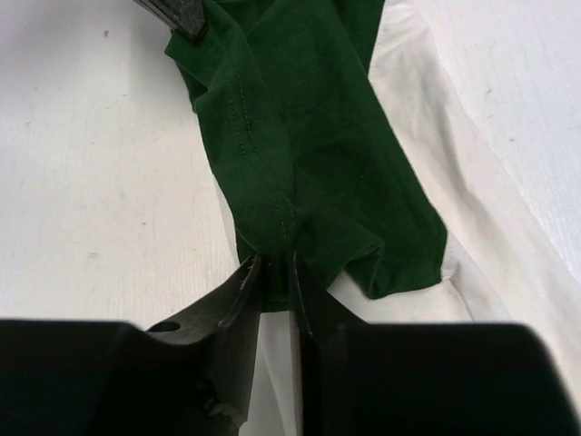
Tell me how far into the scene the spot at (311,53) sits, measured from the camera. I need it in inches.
9.2 inches.
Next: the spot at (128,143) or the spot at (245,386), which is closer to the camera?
The spot at (245,386).
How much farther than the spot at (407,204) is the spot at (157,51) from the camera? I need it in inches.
4.0 inches.
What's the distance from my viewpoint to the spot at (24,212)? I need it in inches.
11.2 inches.
